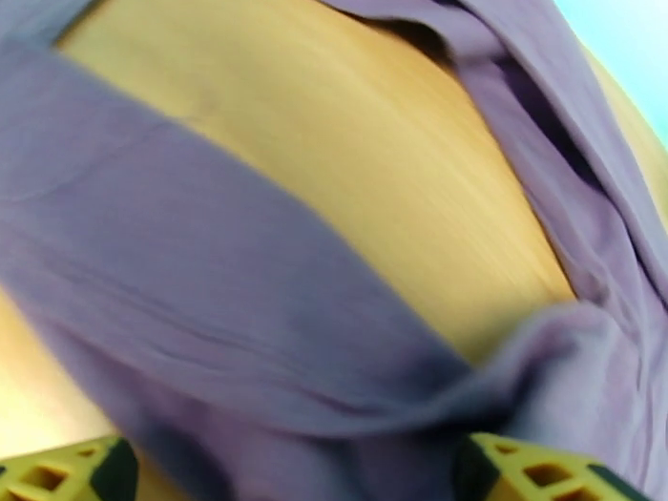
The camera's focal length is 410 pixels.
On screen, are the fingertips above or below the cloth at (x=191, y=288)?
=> below
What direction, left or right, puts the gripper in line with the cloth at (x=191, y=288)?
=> left
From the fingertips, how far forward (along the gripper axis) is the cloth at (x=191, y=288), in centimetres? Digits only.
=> 5.3
